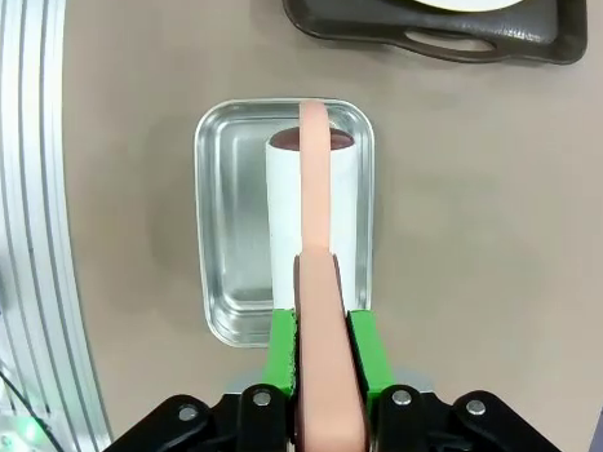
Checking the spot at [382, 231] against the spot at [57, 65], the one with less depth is the spot at [382, 231].
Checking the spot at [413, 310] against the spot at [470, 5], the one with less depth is the spot at [470, 5].
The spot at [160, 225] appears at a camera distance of 37.9 cm.
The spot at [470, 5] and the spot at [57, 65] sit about 43.9 cm from each other.
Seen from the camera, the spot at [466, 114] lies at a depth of 39.1 cm.
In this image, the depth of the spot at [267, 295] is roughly 40.3 cm.
